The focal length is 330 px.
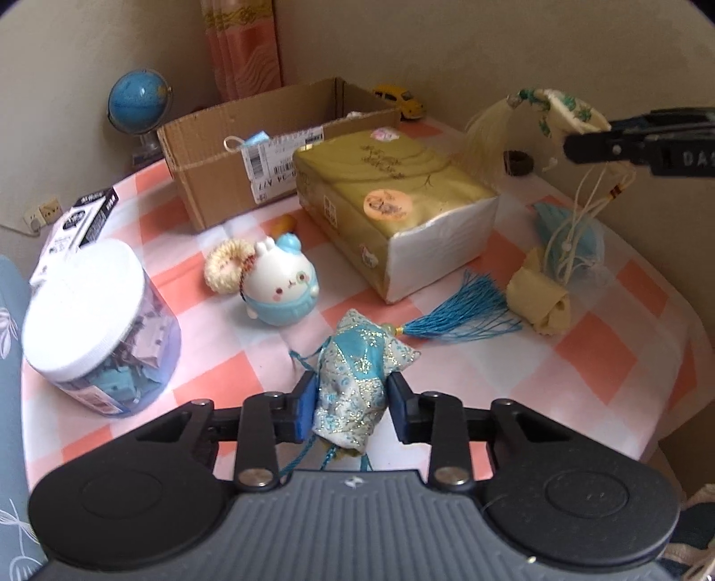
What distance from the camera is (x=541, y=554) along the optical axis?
0.118ft

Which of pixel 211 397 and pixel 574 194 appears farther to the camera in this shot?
pixel 574 194

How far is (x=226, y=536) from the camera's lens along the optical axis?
43 millimetres

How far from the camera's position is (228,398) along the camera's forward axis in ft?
0.59

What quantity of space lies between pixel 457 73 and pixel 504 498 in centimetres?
46.9

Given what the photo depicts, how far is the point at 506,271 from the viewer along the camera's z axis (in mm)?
236

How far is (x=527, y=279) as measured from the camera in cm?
19.7

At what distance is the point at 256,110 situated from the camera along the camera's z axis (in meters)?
0.33

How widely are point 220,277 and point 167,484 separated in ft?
0.61

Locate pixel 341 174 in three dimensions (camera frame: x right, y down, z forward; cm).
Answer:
(-0.9, -8.5, 21.2)

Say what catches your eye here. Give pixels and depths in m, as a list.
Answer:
- blue tassel (460, 313): 0.212 m
- lidded plastic jar (90, 326): 0.132 m
- yellow rolled cloth (541, 295): 0.190 m
- cream scrunchie (226, 266): 0.229 m
- gold tissue pack (393, 201): 0.192 m
- checked tablecloth (581, 358): 0.185 m

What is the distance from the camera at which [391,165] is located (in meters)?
0.22

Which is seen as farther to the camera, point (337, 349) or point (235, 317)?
point (235, 317)

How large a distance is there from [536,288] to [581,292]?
0.07 m

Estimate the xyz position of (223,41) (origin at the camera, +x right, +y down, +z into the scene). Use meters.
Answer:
(-0.322, -0.641, 0.589)

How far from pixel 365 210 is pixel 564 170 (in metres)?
0.28

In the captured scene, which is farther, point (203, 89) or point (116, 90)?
point (203, 89)

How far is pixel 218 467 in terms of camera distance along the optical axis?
15.5cm
